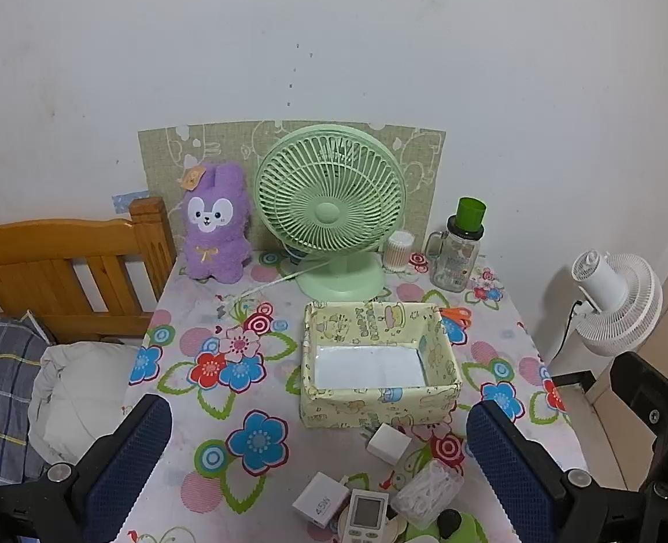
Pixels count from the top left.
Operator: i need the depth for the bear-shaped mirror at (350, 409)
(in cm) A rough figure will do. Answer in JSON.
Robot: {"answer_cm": null}
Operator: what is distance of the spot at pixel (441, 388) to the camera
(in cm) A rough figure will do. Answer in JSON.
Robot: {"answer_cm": 40}
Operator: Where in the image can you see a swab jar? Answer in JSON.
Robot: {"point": [397, 250]}
